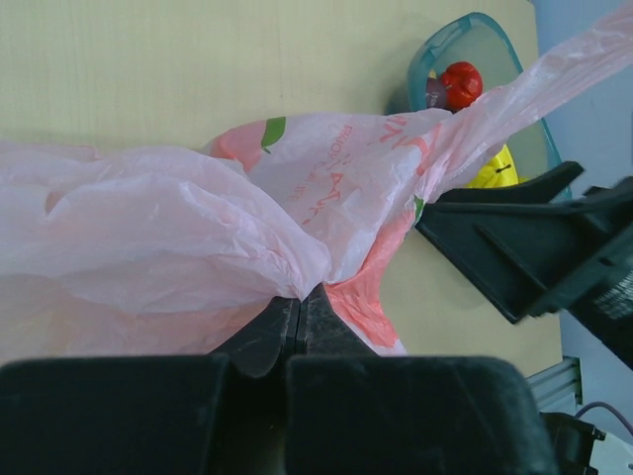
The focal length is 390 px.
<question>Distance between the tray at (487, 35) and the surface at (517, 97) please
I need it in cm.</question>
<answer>40.7</answer>
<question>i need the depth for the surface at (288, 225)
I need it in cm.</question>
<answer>15.7</answer>
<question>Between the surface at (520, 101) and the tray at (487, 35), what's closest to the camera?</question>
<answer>surface at (520, 101)</answer>
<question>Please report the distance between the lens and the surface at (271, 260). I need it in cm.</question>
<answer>14.7</answer>
